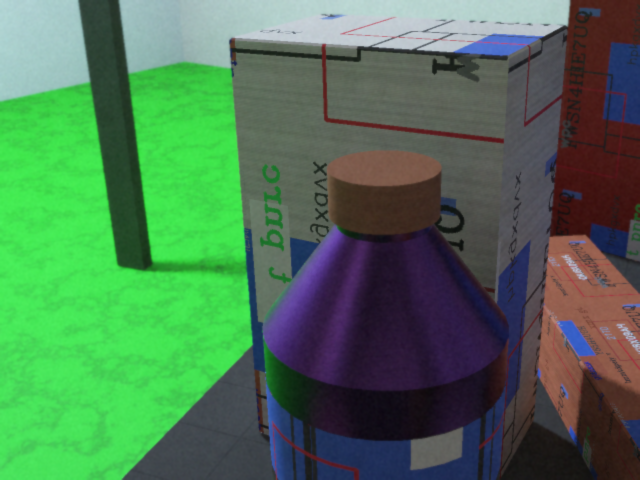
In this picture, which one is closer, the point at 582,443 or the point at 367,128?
the point at 367,128

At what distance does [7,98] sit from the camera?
3812 mm

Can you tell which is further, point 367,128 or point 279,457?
point 367,128

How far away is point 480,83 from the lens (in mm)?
245

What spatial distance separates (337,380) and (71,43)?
13.545ft

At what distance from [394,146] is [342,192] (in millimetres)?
71

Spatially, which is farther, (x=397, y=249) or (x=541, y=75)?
(x=541, y=75)

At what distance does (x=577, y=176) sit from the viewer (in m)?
0.514

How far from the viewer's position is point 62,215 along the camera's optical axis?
7.740 ft

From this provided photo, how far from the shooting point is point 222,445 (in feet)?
1.141

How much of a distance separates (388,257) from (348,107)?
8.4 cm

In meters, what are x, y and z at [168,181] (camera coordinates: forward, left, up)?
(2.614, 0.495, 0.191)

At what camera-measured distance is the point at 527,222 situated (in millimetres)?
288

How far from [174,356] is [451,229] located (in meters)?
1.400

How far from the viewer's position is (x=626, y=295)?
1.247 ft

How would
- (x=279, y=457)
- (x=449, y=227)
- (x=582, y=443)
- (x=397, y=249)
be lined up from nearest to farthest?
(x=397, y=249)
(x=279, y=457)
(x=449, y=227)
(x=582, y=443)

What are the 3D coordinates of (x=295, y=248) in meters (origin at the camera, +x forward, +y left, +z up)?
(0.306, 0.009, -0.003)

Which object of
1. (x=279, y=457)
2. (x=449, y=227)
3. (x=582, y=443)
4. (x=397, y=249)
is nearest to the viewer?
(x=397, y=249)

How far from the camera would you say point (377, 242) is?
0.205 m

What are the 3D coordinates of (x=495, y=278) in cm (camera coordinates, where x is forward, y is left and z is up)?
(26.6, -5.8, -1.3)

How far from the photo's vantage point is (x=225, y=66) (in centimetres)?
436.3

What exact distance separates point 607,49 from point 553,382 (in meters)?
0.219

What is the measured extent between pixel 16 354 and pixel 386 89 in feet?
5.056
